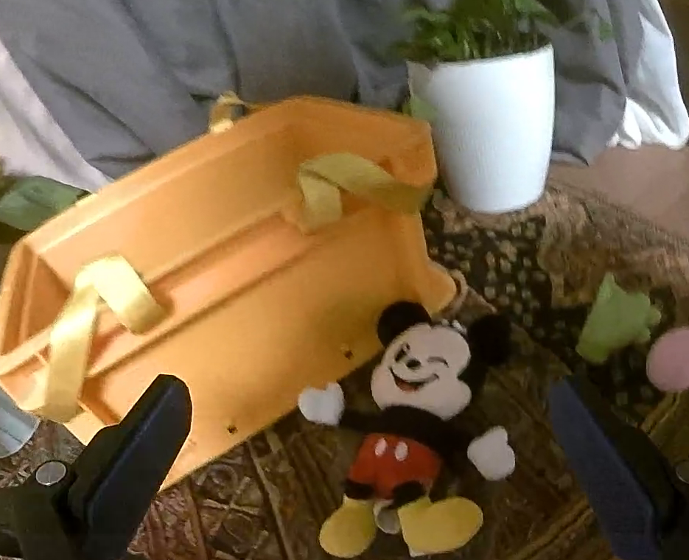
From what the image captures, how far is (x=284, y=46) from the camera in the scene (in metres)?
0.39

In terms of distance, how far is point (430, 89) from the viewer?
1.164 ft

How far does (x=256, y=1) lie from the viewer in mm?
346

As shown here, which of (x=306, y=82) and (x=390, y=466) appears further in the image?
(x=306, y=82)

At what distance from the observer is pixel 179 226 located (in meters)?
0.37

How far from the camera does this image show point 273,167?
39.5 cm

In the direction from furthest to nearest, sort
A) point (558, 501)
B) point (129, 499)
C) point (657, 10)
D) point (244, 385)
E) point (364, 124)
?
point (657, 10) → point (364, 124) → point (244, 385) → point (558, 501) → point (129, 499)

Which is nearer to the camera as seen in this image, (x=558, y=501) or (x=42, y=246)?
(x=558, y=501)

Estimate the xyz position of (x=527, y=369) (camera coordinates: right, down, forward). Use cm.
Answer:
(11.8, 6.0, 27.5)

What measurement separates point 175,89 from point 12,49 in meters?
0.21

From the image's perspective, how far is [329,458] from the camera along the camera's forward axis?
0.27 m

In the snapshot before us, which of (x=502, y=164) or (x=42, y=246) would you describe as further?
(x=502, y=164)

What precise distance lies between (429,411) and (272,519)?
11.4 centimetres

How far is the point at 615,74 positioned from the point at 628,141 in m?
0.10

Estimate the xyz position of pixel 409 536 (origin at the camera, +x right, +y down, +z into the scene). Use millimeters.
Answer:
(28, 118, 182)

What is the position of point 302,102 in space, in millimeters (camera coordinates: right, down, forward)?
(-38, -156, 376)

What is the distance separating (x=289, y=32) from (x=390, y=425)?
0.35m

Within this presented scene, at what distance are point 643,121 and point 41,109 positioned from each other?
71.4 cm

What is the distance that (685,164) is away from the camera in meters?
0.40

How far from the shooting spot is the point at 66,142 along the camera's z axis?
1.416 ft

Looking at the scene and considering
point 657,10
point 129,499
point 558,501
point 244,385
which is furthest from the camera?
point 657,10

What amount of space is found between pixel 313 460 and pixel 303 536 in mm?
52

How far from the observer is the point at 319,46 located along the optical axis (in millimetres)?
404
